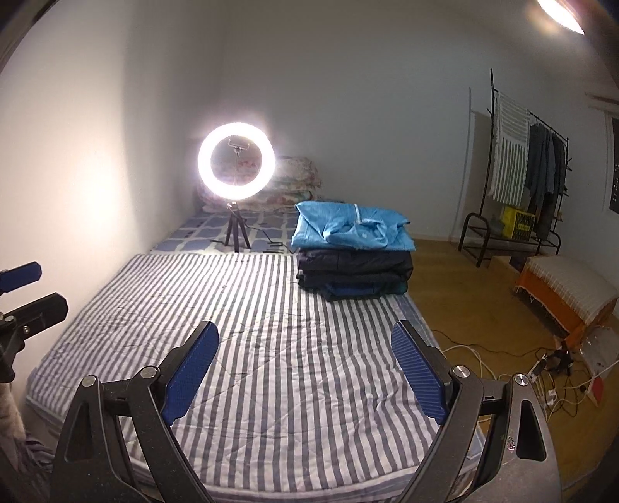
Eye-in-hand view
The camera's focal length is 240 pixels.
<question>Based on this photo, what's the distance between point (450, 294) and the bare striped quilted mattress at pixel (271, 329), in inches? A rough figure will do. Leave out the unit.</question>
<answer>46</answer>
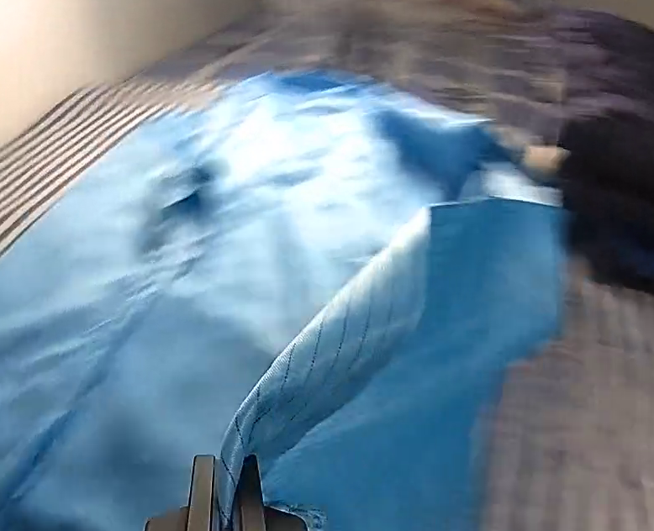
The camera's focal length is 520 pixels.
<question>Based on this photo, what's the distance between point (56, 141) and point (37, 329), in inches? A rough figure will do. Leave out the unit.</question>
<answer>14</answer>
